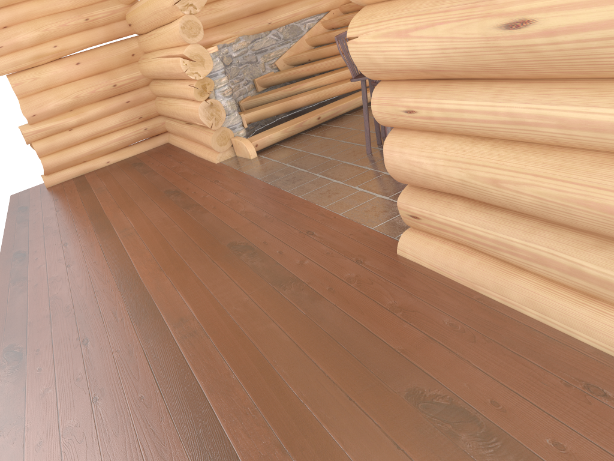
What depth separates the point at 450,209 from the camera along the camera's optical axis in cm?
320

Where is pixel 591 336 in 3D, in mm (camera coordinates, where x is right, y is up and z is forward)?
(1310, -487, 2449)

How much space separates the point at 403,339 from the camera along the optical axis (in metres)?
2.89

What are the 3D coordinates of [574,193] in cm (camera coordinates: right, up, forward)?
(113, 16, 225)

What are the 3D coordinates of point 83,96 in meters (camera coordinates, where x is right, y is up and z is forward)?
(-3.94, 2.35, 9.36)

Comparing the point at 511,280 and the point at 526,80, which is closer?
the point at 526,80

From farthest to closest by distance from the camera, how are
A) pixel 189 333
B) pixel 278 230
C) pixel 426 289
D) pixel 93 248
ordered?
pixel 93 248
pixel 278 230
pixel 189 333
pixel 426 289

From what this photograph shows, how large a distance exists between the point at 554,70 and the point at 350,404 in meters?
1.73

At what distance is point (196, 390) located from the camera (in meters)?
3.00

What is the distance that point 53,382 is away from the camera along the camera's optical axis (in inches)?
138

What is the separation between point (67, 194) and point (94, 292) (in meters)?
4.58

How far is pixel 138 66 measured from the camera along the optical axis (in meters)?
9.64

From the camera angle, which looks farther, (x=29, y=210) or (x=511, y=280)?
(x=29, y=210)

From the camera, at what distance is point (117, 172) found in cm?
906

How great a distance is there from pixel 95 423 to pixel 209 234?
95.5 inches

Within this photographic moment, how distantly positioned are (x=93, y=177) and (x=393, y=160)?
7255mm

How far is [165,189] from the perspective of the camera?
7137mm

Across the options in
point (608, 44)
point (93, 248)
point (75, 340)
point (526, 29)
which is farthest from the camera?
point (93, 248)

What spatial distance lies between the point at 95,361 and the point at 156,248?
178 cm

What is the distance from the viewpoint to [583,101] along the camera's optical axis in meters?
2.10

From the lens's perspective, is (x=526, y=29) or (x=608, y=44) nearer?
(x=608, y=44)

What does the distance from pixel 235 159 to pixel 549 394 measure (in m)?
5.93

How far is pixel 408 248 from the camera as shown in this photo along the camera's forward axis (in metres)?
3.65
